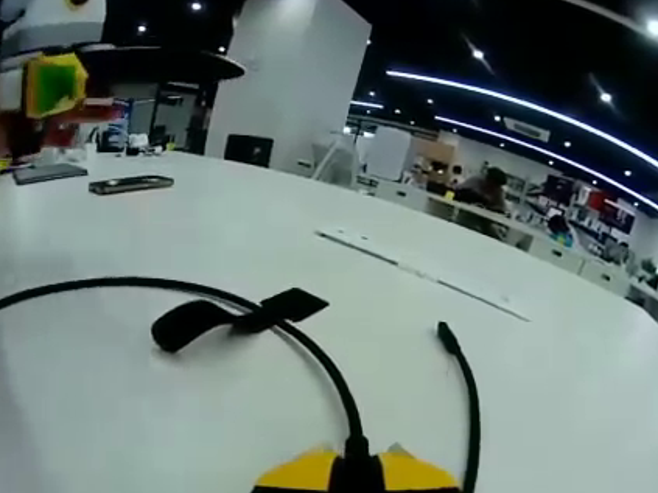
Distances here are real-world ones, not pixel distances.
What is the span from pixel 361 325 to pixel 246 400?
0.112m

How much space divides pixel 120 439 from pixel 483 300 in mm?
356

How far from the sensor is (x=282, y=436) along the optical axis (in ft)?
0.399

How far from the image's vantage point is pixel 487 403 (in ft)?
0.539

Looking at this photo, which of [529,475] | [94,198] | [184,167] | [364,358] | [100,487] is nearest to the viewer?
[100,487]

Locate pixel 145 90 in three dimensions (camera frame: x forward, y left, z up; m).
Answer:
(0.195, 0.134, 0.119)

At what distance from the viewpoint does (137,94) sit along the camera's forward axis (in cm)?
19.5

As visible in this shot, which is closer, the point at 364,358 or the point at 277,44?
the point at 364,358

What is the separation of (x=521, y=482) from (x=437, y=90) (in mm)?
6055

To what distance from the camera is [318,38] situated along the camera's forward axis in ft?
8.744

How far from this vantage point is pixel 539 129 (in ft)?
15.788

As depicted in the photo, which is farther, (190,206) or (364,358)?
(190,206)

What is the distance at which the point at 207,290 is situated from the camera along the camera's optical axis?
226 millimetres

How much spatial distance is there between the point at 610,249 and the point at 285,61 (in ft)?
11.108

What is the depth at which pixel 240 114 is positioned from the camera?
9.610 ft

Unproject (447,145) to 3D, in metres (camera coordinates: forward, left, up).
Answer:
(2.890, -1.098, 0.995)

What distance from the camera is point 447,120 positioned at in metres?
5.383

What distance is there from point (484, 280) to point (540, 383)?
231mm

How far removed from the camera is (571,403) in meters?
0.171

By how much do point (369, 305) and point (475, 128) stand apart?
6.112 m

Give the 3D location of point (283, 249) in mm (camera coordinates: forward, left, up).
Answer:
(356, 49, -3)

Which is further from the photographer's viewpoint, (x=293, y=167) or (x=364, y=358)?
(x=293, y=167)

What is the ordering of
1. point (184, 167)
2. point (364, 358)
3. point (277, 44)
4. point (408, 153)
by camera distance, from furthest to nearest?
point (277, 44) > point (408, 153) > point (184, 167) > point (364, 358)
